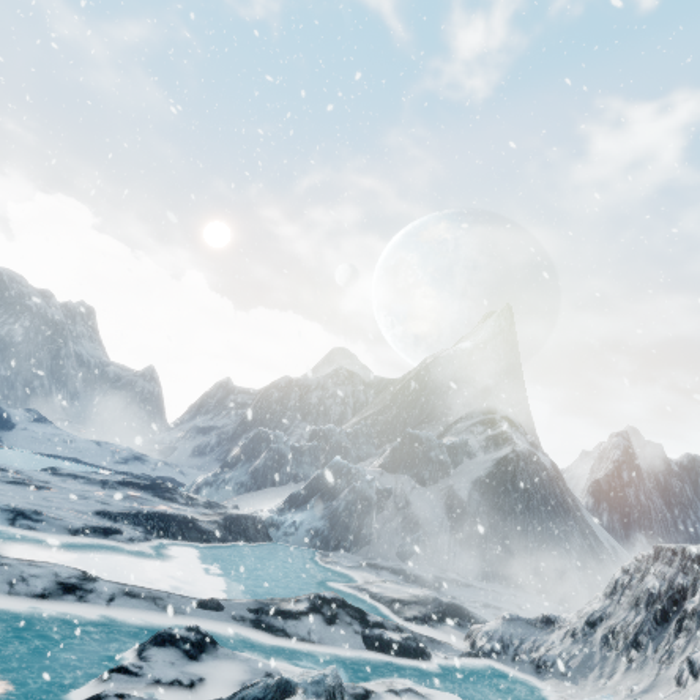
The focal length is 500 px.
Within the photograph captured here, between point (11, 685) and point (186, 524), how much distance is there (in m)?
17.8

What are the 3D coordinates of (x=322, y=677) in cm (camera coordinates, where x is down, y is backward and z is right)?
(499, -823, -36)

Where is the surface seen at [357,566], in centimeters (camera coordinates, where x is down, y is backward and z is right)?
(1197, -2912, 58)

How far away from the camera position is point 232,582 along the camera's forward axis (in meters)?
20.1

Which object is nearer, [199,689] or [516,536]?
[199,689]

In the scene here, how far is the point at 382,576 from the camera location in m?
27.9

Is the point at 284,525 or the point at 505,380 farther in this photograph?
the point at 505,380

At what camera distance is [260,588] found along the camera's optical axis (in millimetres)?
20159

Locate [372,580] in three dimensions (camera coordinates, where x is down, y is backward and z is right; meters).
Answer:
(11.38, -25.98, 1.30)

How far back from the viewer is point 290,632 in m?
13.9

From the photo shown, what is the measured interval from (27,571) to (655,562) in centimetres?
1880

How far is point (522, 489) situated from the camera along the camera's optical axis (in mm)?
40510

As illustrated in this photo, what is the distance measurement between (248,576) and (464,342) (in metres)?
55.8

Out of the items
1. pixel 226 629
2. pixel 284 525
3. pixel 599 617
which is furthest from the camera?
pixel 284 525

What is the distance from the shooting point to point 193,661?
10715 mm

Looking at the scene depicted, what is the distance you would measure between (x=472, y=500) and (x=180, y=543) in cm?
2376

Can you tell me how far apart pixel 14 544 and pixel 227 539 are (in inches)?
467

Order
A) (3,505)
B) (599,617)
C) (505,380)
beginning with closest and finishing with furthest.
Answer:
(599,617)
(3,505)
(505,380)

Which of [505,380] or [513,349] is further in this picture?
[513,349]

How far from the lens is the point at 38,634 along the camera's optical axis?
11.0m

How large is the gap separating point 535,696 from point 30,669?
12292 mm

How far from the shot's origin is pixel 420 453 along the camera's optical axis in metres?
44.7

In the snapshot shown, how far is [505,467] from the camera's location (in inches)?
1661
